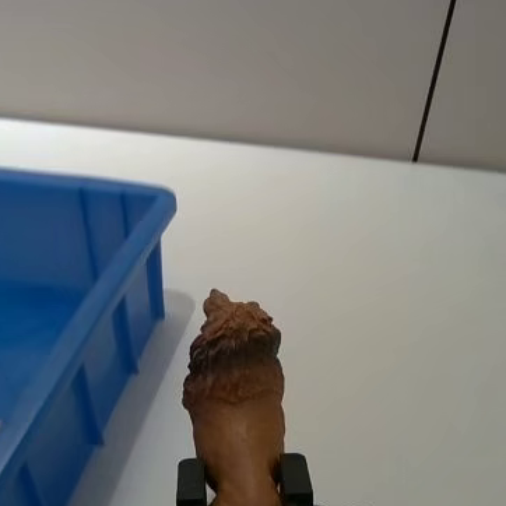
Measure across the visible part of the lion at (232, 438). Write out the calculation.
Actual size ≈ 2.7 cm
Endpoints: (193, 440), (284, 437)
Size in the image = √((284 - 193)² + (440 - 437)²) = 91 px
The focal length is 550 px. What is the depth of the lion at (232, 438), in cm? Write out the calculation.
Distance = focal length · actual size / size in the image = 550 · 2.7 / 91 = 16.3 cm
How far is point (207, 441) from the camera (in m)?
0.164
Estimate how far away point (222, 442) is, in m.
0.162
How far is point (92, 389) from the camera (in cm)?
23.1
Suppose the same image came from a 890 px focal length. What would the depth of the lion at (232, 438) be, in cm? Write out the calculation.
Distance = focal length · actual size / size in the image = 890 · 2.7 / 91 = 26.4 cm
